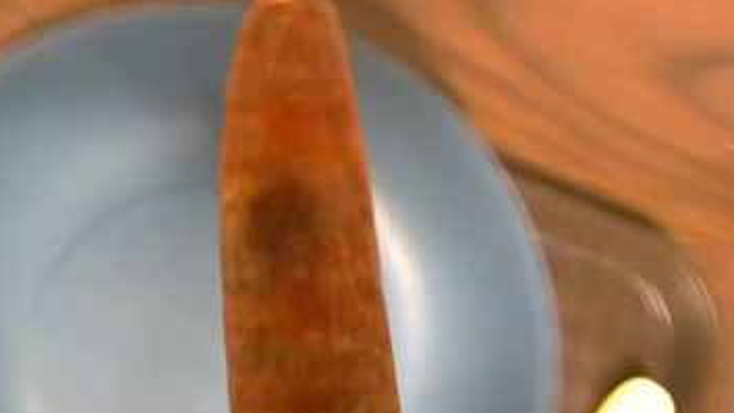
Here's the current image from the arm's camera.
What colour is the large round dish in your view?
Greyish blue
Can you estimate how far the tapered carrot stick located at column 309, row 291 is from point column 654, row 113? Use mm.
265 millimetres
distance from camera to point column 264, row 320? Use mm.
85 millimetres
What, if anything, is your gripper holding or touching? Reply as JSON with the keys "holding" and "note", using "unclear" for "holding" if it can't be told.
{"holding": "unclear", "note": "A tapered orange-brown object is close to the camera, but no gripper fingers are in view to show whether it is held."}
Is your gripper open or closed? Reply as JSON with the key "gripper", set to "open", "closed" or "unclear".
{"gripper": "unclear"}
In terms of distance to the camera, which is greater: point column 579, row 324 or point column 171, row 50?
point column 579, row 324
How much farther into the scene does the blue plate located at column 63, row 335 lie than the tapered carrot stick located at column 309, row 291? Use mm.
116 millimetres
